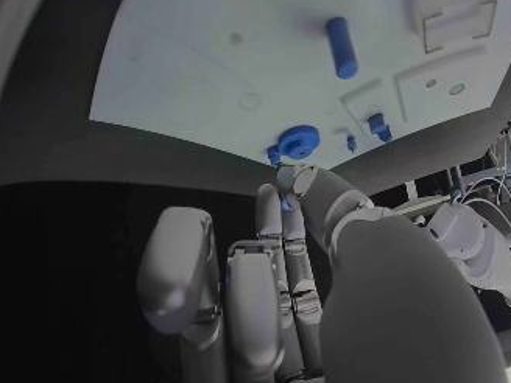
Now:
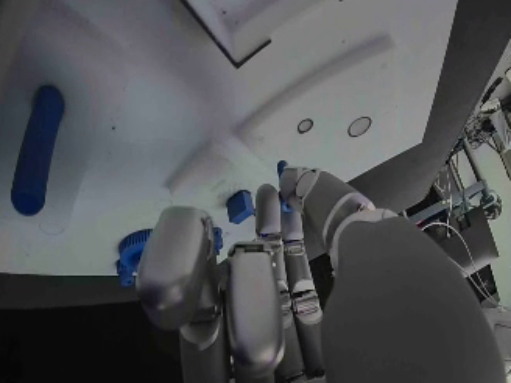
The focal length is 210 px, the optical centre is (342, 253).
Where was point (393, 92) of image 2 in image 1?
[479, 74]
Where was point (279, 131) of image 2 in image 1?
[418, 83]
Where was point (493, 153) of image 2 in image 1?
out of view
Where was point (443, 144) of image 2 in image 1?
[504, 111]
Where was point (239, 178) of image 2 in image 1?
[382, 104]
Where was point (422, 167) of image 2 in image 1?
[485, 127]
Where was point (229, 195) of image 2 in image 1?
[372, 115]
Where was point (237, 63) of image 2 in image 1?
[427, 51]
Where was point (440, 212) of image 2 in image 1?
[492, 179]
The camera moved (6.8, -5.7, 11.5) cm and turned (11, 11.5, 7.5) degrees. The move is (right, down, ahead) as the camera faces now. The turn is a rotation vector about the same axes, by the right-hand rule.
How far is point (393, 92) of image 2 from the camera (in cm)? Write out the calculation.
Match in image 1: (479, 74)
Lens distortion: too large to triangulate
Estimated depth ≈ 15.1 cm
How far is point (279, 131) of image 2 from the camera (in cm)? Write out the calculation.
Match in image 1: (418, 83)
Lens distortion: too large to triangulate
Estimated depth ≈ 13.3 cm
